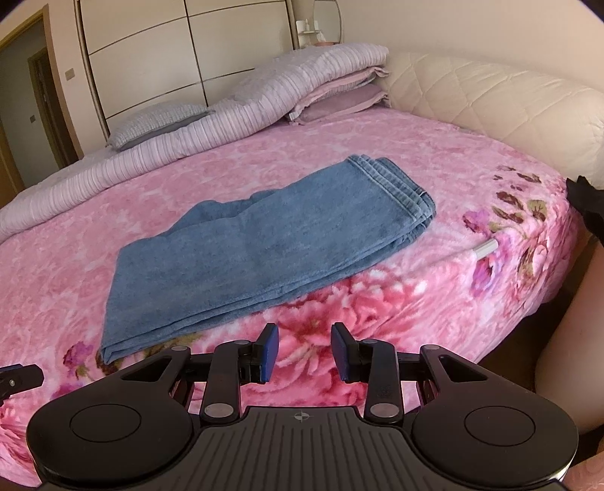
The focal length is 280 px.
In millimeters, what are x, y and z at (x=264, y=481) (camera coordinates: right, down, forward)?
(-6, 38, 38)

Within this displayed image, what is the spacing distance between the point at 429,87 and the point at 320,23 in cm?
130.6

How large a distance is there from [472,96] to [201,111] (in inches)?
38.29

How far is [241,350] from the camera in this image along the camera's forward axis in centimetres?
9.1

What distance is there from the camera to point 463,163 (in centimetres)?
53.8

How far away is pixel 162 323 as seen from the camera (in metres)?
0.30

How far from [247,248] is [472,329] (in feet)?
1.26

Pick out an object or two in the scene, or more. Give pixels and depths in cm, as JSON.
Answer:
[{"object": "small white tube", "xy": [484, 249], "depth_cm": 33.2}, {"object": "cream quilted bed surround", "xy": [490, 98], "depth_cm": 59.1}]

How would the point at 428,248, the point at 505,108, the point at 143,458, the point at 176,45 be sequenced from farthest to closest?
the point at 176,45, the point at 505,108, the point at 428,248, the point at 143,458

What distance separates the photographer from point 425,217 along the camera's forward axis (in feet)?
1.09

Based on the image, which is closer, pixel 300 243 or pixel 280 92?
pixel 300 243

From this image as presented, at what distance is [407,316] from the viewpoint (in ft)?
1.07

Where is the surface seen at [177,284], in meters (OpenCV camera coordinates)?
(-0.163, 0.031, 0.352)

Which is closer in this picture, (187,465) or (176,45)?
(187,465)

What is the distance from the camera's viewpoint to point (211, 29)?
5.116 ft

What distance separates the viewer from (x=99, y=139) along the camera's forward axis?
167.7 cm

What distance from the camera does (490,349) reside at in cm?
46.5

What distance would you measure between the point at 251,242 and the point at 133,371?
0.32 m
